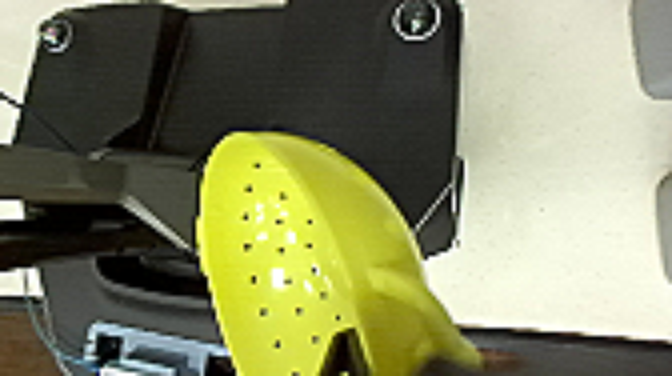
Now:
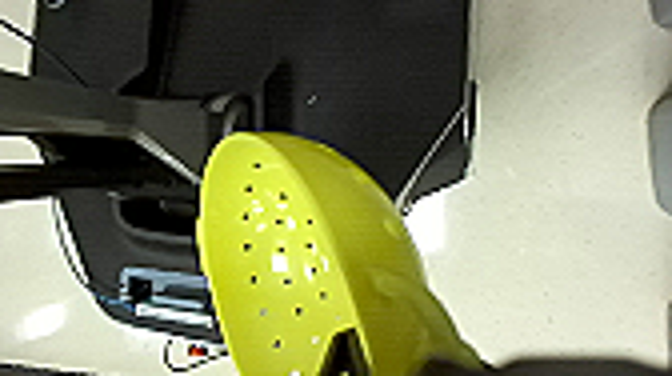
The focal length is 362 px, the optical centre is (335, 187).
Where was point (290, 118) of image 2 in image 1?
hidden
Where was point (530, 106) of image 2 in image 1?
[513, 175]
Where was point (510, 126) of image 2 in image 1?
[494, 193]
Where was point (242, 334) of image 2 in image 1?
moved
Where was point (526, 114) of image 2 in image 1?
[509, 182]
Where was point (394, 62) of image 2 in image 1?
[386, 134]
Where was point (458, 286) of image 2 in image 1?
hidden
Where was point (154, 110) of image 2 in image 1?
[145, 174]
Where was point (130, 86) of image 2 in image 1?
[121, 135]
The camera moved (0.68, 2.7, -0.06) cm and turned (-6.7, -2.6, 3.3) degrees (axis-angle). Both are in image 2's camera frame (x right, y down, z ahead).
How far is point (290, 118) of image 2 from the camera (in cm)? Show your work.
Same point in image 1: hidden, so can't triangulate
Depth by eye ≈ 41.9 cm
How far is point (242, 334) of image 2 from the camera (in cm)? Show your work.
Same point in image 1: it moved, so can't triangulate
Depth by eye ≈ 20.2 cm
